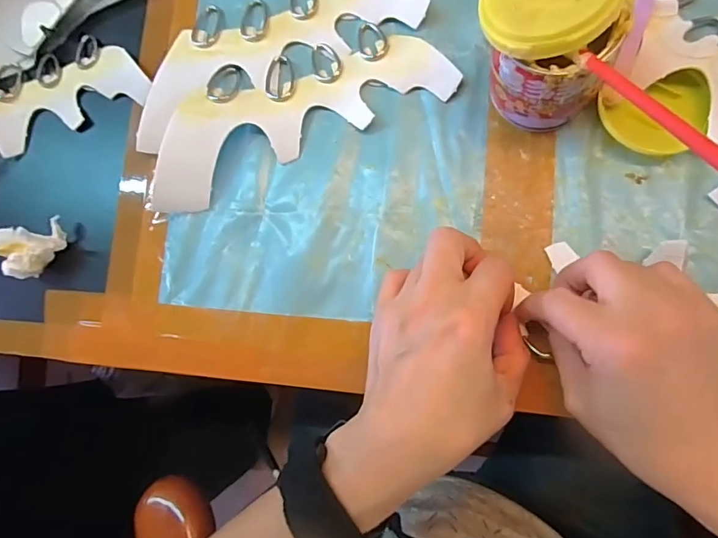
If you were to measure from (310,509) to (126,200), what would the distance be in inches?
9.75

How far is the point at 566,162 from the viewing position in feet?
0.911

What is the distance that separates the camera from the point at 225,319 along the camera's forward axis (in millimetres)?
323

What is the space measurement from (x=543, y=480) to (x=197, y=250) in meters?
0.373

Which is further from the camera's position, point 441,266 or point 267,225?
point 267,225

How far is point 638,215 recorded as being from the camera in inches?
10.44

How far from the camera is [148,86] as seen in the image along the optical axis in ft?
1.131

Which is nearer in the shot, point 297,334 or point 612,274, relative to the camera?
point 612,274

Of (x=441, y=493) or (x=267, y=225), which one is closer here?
(x=267, y=225)

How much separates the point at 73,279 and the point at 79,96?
0.135 metres

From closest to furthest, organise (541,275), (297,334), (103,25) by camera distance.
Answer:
(541,275) → (297,334) → (103,25)

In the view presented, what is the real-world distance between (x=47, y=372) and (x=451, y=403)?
3.760ft

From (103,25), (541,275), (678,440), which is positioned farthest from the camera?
(103,25)

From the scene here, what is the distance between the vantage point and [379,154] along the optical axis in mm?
307

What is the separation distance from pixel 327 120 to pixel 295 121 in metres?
0.022

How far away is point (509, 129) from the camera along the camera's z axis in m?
0.289

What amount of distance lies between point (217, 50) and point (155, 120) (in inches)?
2.58

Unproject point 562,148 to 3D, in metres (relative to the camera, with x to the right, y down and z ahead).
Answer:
(0.124, -0.074, 0.280)

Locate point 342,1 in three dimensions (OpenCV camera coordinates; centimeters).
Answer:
(-1.0, -18.3, 32.4)

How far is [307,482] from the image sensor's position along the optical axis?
23.3cm

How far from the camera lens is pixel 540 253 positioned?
0.275m

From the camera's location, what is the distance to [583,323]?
0.206 m

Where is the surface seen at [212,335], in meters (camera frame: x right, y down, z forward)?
(-0.096, 0.044, 0.326)
